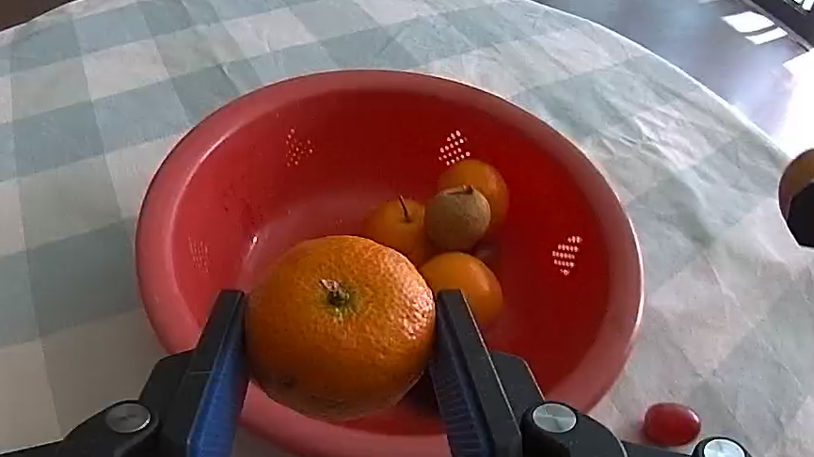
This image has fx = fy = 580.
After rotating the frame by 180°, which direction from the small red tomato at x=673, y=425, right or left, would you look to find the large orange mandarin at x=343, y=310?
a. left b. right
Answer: b
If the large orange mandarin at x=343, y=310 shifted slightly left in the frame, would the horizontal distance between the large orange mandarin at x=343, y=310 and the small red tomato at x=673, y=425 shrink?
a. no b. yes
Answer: a
